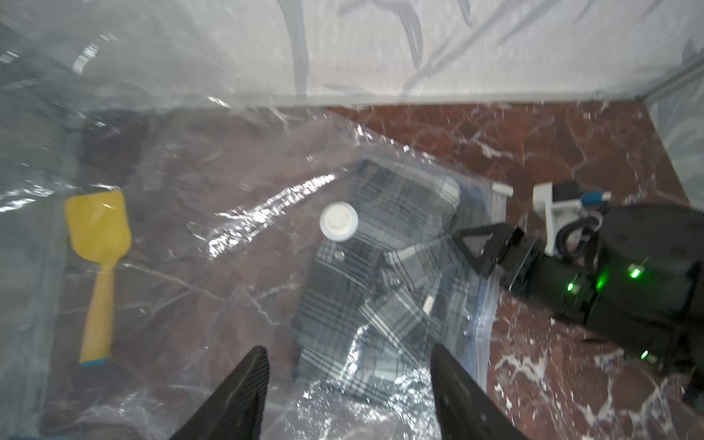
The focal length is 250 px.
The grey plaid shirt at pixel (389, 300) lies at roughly 14.6 in from the camera.
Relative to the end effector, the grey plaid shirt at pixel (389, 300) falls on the right.
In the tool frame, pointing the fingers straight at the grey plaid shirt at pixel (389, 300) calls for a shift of 2.3 in right and 7.2 in down.
